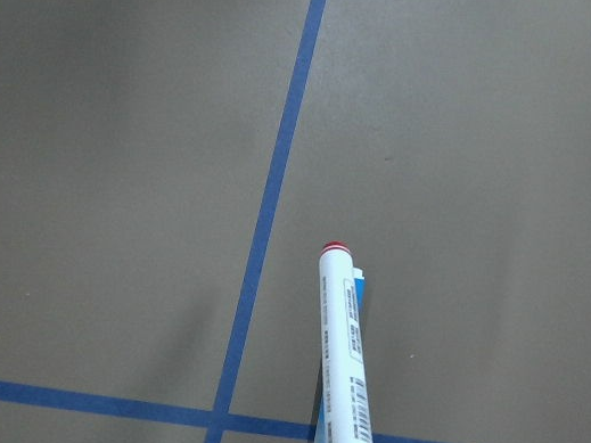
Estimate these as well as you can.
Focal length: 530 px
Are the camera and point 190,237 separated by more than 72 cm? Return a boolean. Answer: false
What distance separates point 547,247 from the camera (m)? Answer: 0.407 m
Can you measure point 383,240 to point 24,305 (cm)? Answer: 21.8 cm
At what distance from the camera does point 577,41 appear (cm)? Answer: 42.1 cm
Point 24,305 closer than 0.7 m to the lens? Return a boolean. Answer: true
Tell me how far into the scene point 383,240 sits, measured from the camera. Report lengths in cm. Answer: 35.7 cm
